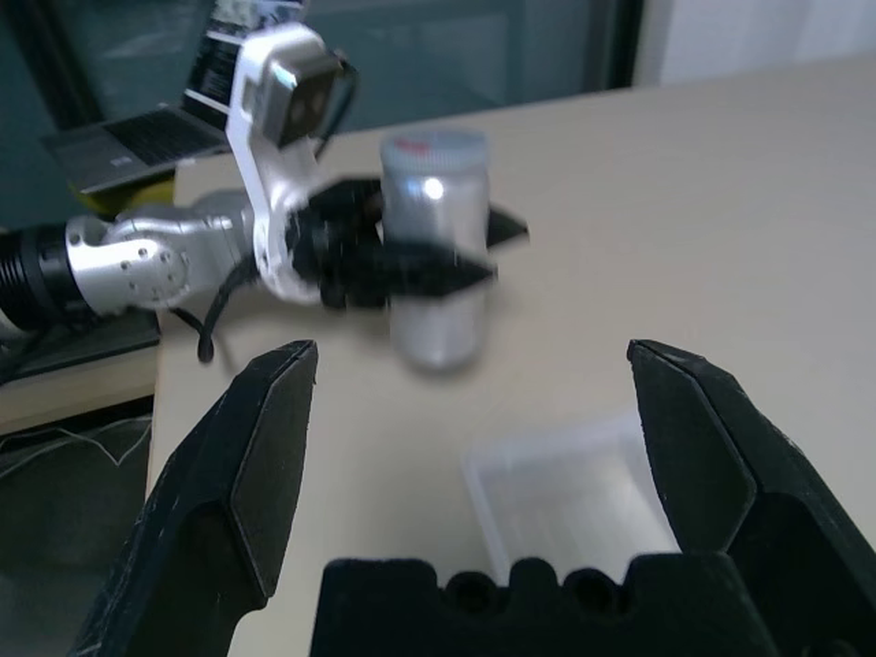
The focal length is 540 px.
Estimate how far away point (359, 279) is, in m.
0.292
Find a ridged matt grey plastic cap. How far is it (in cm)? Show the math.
Position in the image: (415, 151)
Edges: (381, 154), (487, 150)
Apparent size = √((487 - 381)² + (154 - 150)²) = 106 px
Physical size ≈ 5.4 cm
Distance from the camera = focal length × physical size / apparent size = 540 × 5.4 / 106 = 27.5 cm
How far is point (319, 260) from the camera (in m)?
0.293
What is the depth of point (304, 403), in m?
0.117
